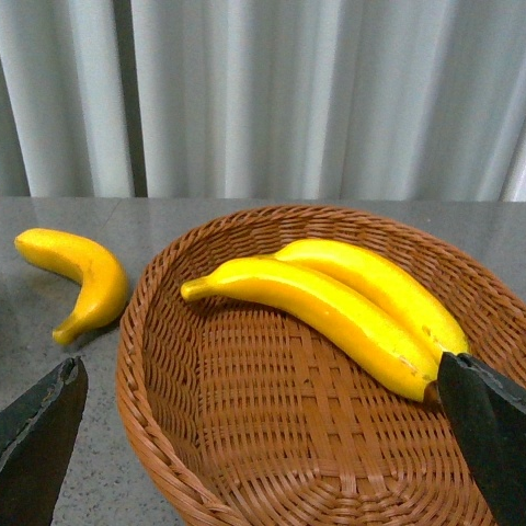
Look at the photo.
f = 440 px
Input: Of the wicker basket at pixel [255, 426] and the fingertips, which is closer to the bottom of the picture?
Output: The wicker basket at pixel [255, 426] is closer to the bottom edge than the fingertips.
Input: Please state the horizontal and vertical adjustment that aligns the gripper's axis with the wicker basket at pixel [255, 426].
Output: The alignment correction needed for the wicker basket at pixel [255, 426] in the gripper frame is 0.017 metres right and 0.152 metres down.
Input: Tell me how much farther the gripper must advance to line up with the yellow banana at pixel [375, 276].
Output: The gripper's remaining advance to be level with the yellow banana at pixel [375, 276] is 0.223 metres.
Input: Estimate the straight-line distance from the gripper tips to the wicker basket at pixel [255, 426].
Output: From the end effector fingertips to the wicker basket it is 0.188 metres.
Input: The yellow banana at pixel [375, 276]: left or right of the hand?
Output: Relative to my fingers, the yellow banana at pixel [375, 276] is on my right.
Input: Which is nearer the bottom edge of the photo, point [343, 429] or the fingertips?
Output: Point [343, 429] is nearer the bottom of the photo than the fingertips.
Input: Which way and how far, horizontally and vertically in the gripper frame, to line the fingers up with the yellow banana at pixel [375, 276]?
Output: In the gripper's frame, pointing the fingers straight at the yellow banana at pixel [375, 276] calls for a shift of 0.120 metres right and 0.111 metres down.
